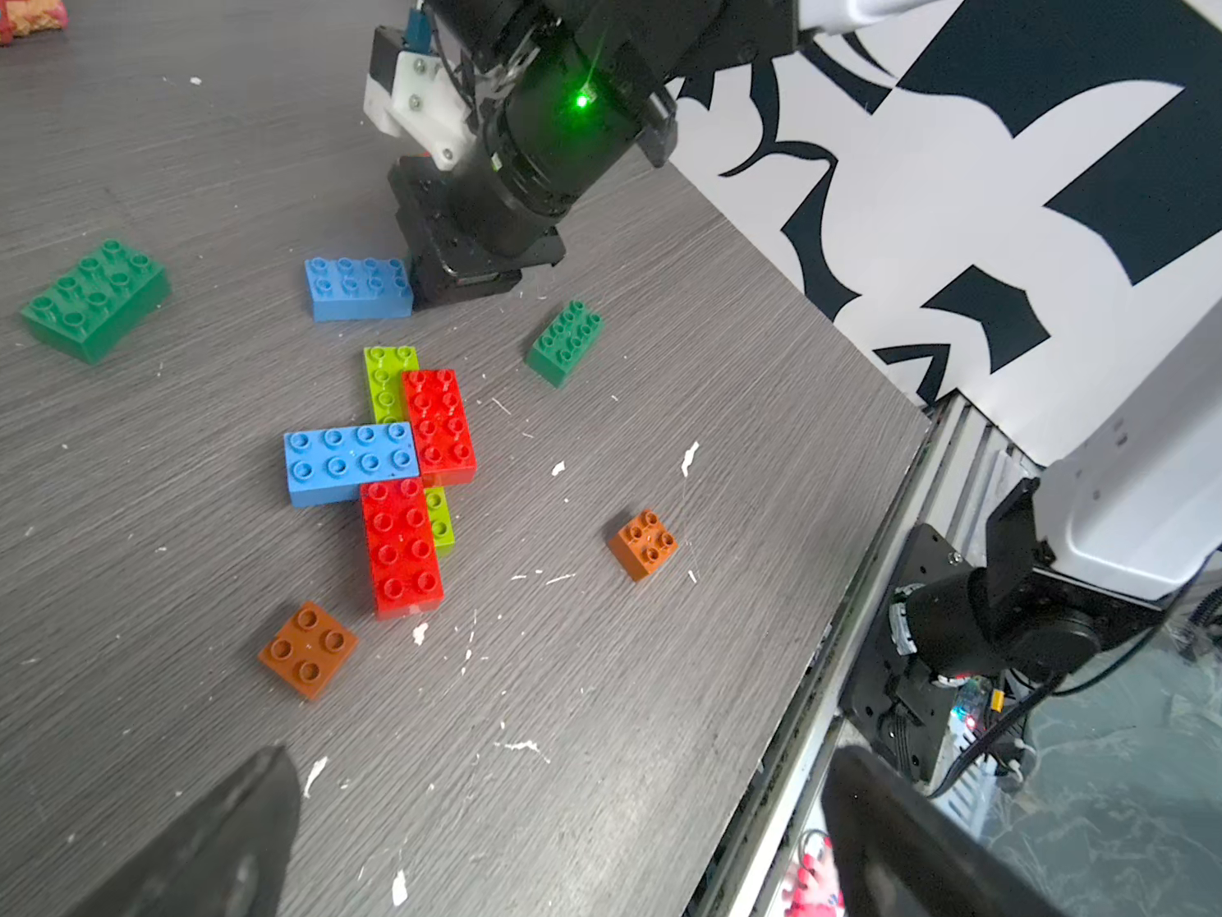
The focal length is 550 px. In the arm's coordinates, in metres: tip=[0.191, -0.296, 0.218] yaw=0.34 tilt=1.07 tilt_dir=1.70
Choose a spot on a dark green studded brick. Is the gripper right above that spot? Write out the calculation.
Dark green studded brick: at (112, 288)
Where the gripper would land: (397, 819)
Error right in the image: about -0.190 m
Error up in the image: about 0.231 m
Image right, in the arm's axes = (cos(yaw), sin(yaw)) = (cos(0.34), sin(0.34)) = (0.943, 0.333)
Image up, in the arm's axes = (-sin(yaw), cos(yaw)) = (-0.333, 0.943)
Move = error right * image right + error up * image up = -0.190 * (0.943, 0.333) + 0.231 * (-0.333, 0.943) = (-0.256, 0.155) m
Goal = tip + move = (0.191, -0.296) + (-0.256, 0.155) = (-0.065, -0.141) m
Distance to move = sqrt((-0.256)^2 + 0.155^2) = 0.299 m
Lined up (within 0.02 m)? 0.299 >= 0.02, so no
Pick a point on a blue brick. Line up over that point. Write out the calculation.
Blue brick: at (336, 459)
Where the gripper would land: (397, 819)
Error right in the image: about -0.057 m
Error up in the image: about 0.147 m
Image right, in the arm's axes = (cos(yaw), sin(yaw)) = (cos(0.34), sin(0.34)) = (0.943, 0.333)
Image up, in the arm's axes = (-sin(yaw), cos(yaw)) = (-0.333, 0.943)
Move = error right * image right + error up * image up = -0.057 * (0.943, 0.333) + 0.147 * (-0.333, 0.943) = (-0.103, 0.120) m
Goal = tip + move = (0.191, -0.296) + (-0.103, 0.120) = (0.088, -0.176) m
Distance to move = sqrt((-0.103)^2 + 0.120^2) = 0.158 m
Lined up to begin with (within 0.02 m)? 0.158 >= 0.02, so no
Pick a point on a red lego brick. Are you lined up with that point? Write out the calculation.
Red lego brick: at (401, 552)
Where the gripper would land: (397, 819)
Error right in the image: about -0.017 m
Error up in the image: about 0.107 m
Image right, in the arm's axes = (cos(yaw), sin(yaw)) = (cos(0.34), sin(0.34)) = (0.943, 0.333)
Image up, in the arm's axes = (-sin(yaw), cos(yaw)) = (-0.333, 0.943)
Move = error right * image right + error up * image up = -0.017 * (0.943, 0.333) + 0.107 * (-0.333, 0.943) = (-0.052, 0.095) m
Goal = tip + move = (0.191, -0.296) + (-0.052, 0.095) = (0.139, -0.201) m
Distance to move = sqrt((-0.052)^2 + 0.095^2) = 0.108 m
Lined up (within 0.02 m)? 0.108 >= 0.02, so no
